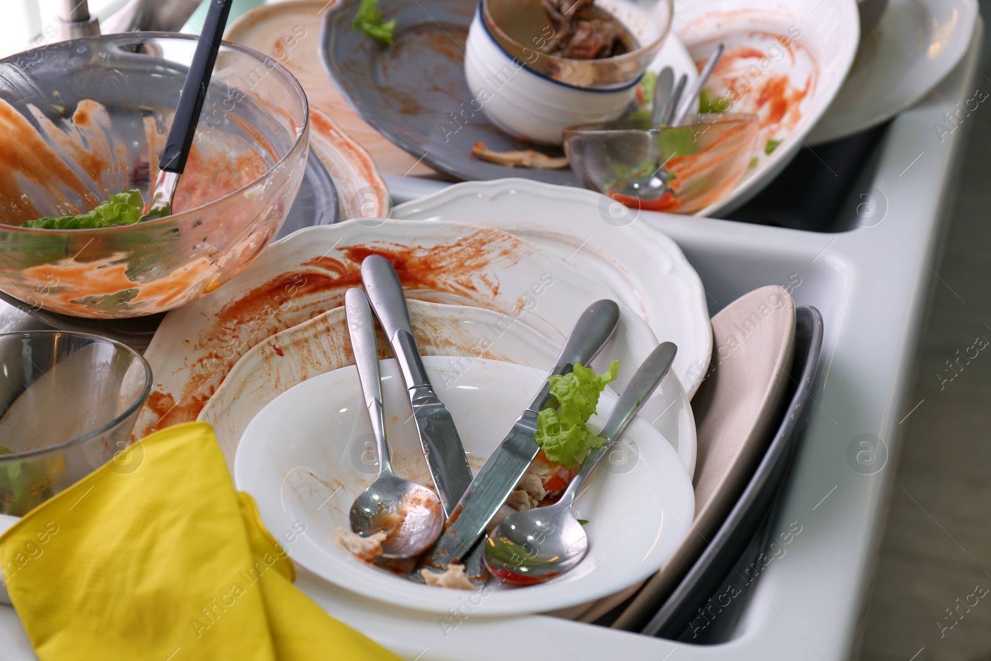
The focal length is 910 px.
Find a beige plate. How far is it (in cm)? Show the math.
Location: (728, 423)
Opposite edges: (622, 625), (782, 289)
Apparent span = sqrt((782 - 622)**2 + (625 - 289)**2) = 372 px
True span ~ 18.5 cm
Depth = focal length * true span / apparent span = 910 * 18.5 / 372 = 45.3 cm
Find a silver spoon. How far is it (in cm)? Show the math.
Location: (388, 489)
Opposite edges: (352, 288), (407, 556)
Apparent span = sqrt((407 - 352)**2 + (556 - 288)**2) = 274 px
True span ~ 13.3 cm
Depth = focal length * true span / apparent span = 910 * 13.3 / 274 = 44.2 cm
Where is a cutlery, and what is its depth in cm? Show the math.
Location: (515, 448)
Opposite edges: (422, 579), (611, 302)
Apparent span = sqrt((611 - 422)**2 + (579 - 302)**2) = 335 px
True span ~ 16.5 cm
Depth = focal length * true span / apparent span = 910 * 16.5 / 335 = 44.8 cm
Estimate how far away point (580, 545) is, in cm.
42.2
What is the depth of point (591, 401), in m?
0.456
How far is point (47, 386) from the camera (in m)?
0.451
